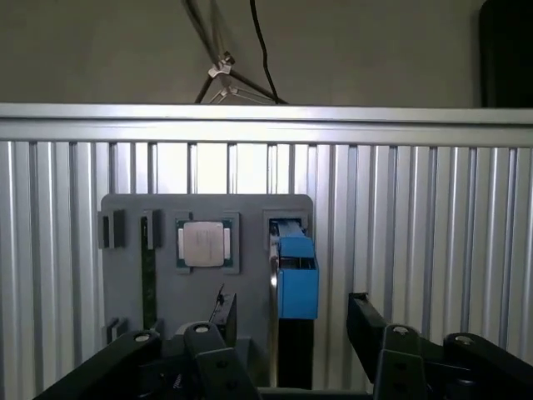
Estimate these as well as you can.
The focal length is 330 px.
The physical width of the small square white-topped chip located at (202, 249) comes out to four centimetres.
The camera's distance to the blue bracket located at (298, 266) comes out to eighteen centimetres.
